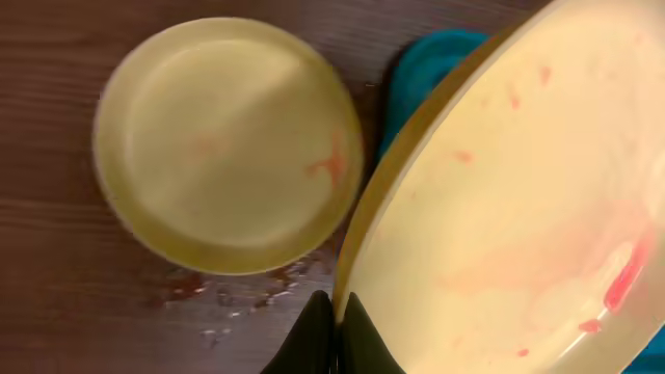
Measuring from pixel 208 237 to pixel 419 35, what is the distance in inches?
9.20

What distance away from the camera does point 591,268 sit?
144 mm

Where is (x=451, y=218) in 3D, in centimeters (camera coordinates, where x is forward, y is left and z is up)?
(10.1, -3.5, -0.9)

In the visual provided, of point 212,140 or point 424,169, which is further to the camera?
point 212,140

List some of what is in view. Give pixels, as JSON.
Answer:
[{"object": "sauce-smeared yellow plate", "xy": [520, 187]}]

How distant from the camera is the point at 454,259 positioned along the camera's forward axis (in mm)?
109

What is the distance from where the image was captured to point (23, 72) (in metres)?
0.236

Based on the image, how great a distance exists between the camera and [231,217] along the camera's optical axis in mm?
269

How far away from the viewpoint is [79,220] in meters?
0.261

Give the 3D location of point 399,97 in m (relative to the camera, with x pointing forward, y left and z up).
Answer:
(0.271, -0.052, 0.073)

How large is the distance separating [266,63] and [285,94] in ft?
0.081

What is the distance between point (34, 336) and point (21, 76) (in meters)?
0.206

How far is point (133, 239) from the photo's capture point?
270 millimetres

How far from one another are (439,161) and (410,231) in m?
0.021

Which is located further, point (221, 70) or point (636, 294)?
point (221, 70)

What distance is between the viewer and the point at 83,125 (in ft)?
0.813

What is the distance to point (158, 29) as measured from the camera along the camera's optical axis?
0.242m

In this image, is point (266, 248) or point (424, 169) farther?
point (266, 248)
